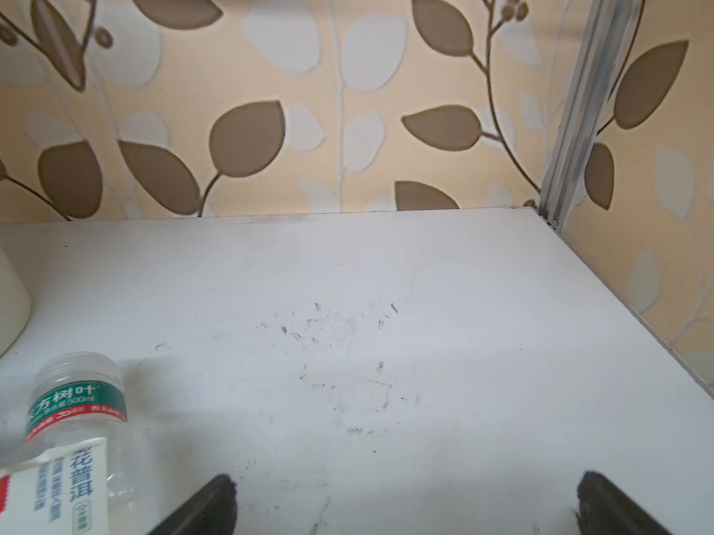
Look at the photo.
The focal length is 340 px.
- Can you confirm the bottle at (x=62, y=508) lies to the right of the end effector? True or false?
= False.
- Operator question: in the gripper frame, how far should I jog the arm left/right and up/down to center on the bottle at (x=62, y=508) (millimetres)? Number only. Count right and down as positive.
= (-127, 33)
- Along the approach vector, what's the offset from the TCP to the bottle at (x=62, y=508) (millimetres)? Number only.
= 19
